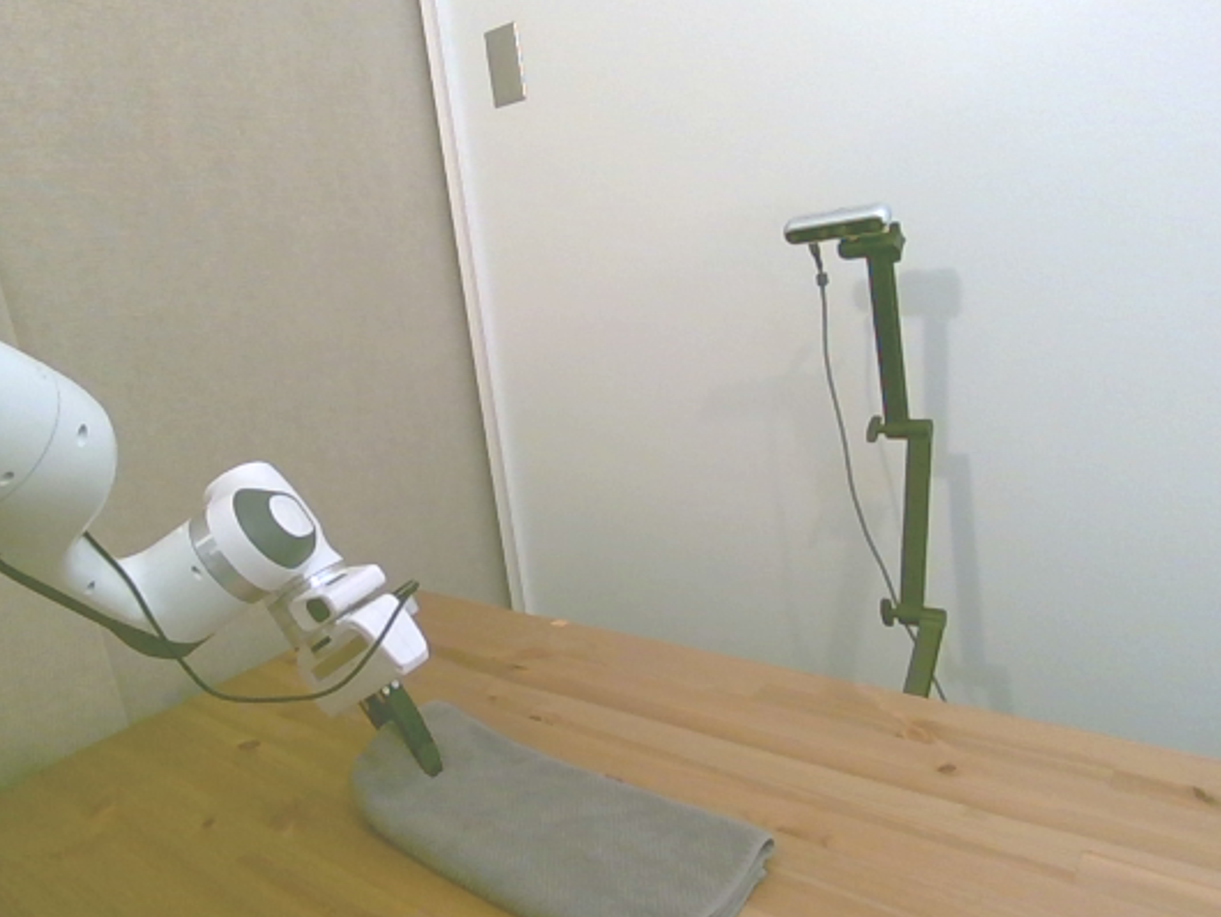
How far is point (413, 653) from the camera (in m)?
0.820
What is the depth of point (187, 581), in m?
0.771
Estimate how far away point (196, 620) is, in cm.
78.5
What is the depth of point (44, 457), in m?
0.565
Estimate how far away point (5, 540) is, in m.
0.610
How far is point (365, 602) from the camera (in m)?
0.835
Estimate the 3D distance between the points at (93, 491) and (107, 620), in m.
0.187
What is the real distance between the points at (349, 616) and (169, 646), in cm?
15.4
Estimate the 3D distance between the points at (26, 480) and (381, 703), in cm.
41.5
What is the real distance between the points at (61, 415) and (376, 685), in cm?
39.3
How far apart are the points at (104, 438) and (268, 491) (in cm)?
20.4
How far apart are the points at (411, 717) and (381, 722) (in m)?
0.039
